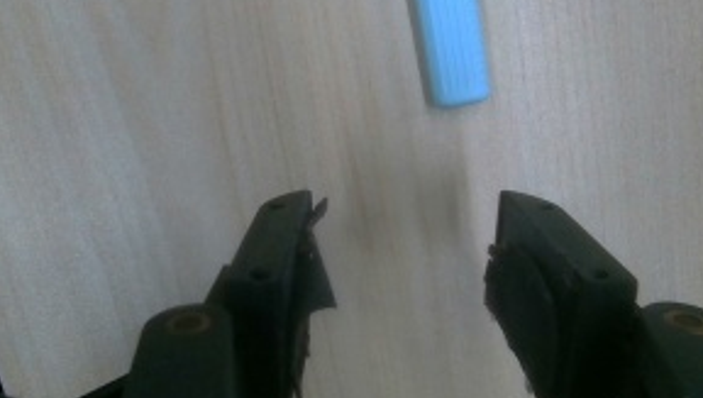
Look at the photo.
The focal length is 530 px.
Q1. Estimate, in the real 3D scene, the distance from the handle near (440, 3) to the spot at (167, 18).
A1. 6.1 centimeters

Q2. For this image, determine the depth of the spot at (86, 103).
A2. 12.4 centimeters

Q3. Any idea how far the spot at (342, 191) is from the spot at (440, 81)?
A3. 3.5 centimeters

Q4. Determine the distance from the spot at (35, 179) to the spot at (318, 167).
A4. 6.9 centimeters

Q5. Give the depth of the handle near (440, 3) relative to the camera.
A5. 11.6 centimeters

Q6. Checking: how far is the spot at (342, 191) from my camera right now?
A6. 12.9 centimeters

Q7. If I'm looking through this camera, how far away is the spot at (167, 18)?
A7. 11.8 centimeters

